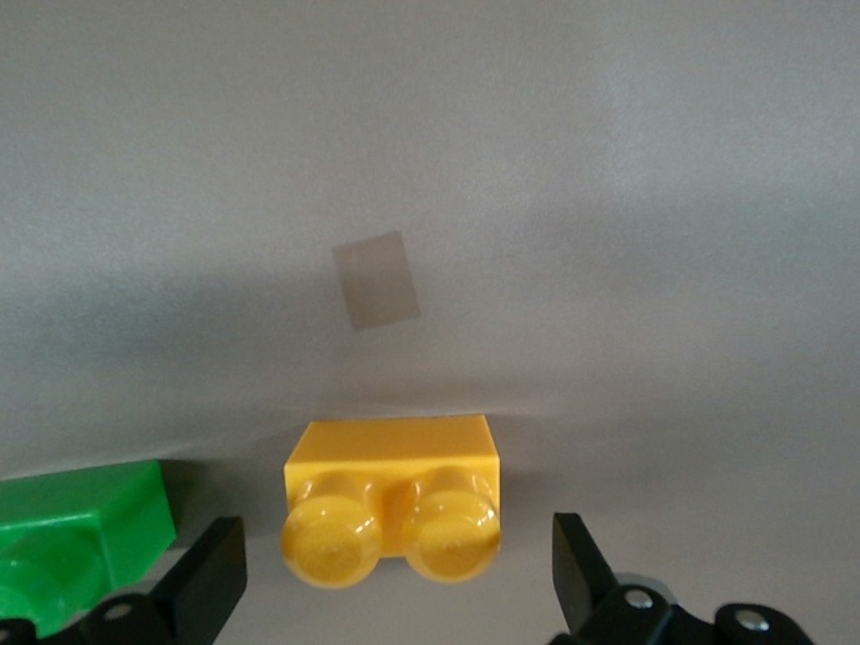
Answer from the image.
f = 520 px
Operator: Seen from the camera, in which direction would pushing the yellow block at [393, 500] sideways first bring it nearer to the green brick at [74, 551]: right or left?
Robot: left
Operator: Is the green brick at [74, 551] less or more of a hazard to an arm working on the left side of the view than to one on the right?
Robot: more
